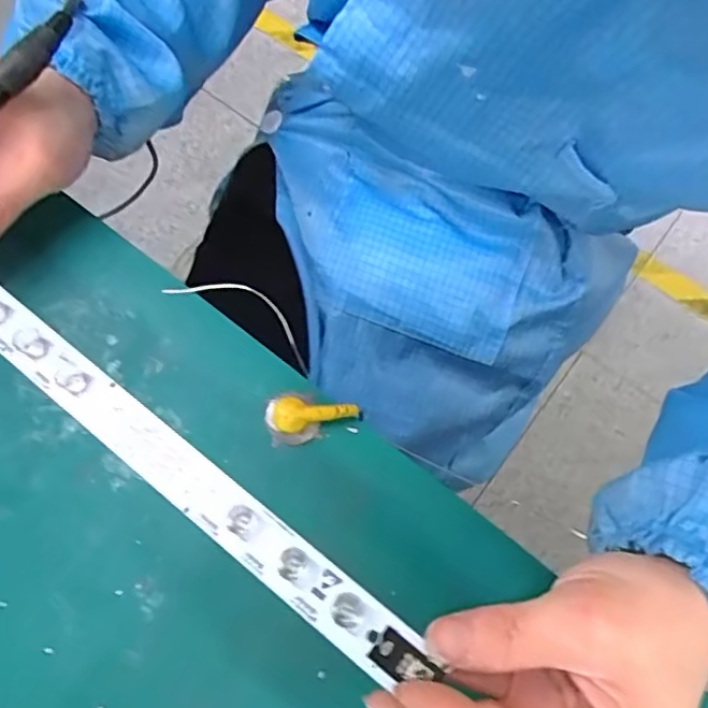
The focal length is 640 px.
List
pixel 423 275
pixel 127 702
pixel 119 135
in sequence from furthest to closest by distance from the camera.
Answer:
pixel 423 275
pixel 119 135
pixel 127 702

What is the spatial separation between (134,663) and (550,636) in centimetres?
16.9

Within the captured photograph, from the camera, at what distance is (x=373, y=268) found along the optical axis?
422 mm

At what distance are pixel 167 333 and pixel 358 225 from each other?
17.0 cm

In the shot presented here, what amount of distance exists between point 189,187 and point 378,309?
82.8 cm

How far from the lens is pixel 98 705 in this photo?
0.254 meters

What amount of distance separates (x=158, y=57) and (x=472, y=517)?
278 mm

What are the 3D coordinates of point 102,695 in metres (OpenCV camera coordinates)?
(-0.104, 0.141, 0.256)

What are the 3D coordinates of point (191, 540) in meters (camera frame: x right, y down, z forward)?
(-0.072, 0.083, 0.280)

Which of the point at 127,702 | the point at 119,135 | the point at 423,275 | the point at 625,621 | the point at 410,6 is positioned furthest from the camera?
the point at 423,275

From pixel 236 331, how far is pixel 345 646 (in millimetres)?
156

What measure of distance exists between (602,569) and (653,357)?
97.0cm

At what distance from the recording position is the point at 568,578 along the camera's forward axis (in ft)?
0.746

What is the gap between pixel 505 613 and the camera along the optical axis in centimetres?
22.4

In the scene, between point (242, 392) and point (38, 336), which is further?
point (242, 392)

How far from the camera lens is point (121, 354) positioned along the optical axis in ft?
0.999

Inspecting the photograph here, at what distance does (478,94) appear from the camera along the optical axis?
0.319m

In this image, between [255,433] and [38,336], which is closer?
[38,336]

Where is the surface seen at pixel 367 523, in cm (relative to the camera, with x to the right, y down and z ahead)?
(0.6, 7.6, 28.4)

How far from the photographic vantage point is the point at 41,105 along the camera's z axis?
0.284 metres

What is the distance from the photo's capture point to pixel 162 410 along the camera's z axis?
29.7 centimetres

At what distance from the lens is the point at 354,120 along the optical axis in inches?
17.79

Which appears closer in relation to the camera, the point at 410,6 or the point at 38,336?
the point at 38,336
